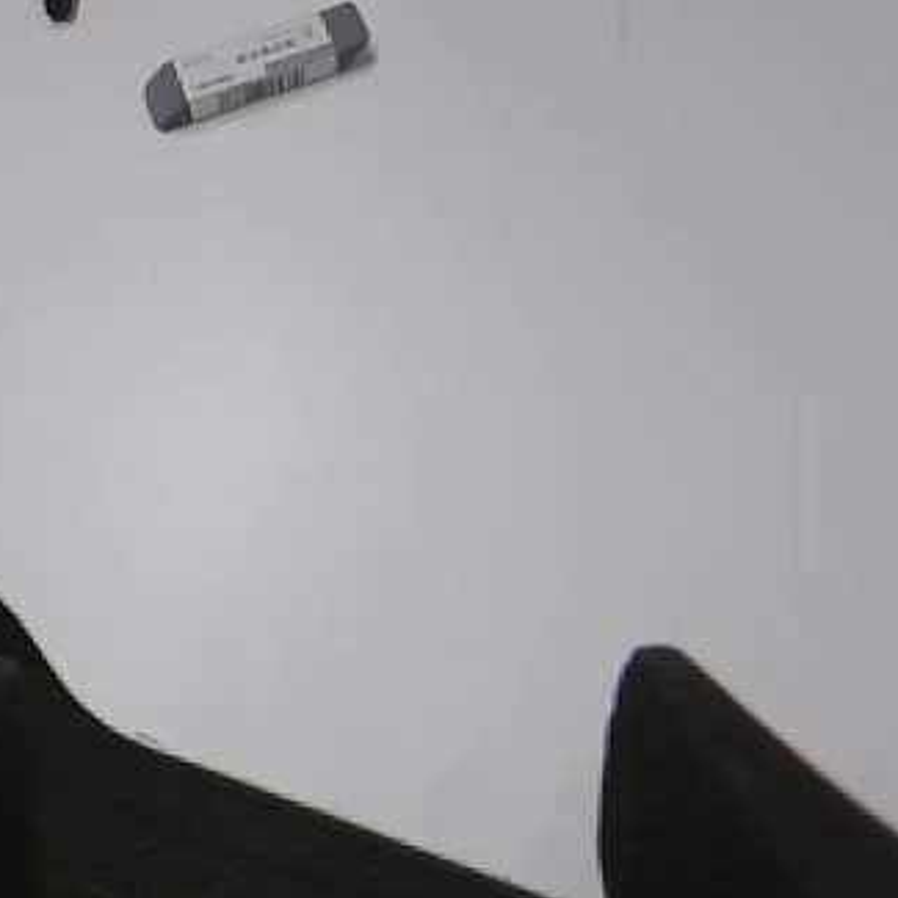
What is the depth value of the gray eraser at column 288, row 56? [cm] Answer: About 38 cm.
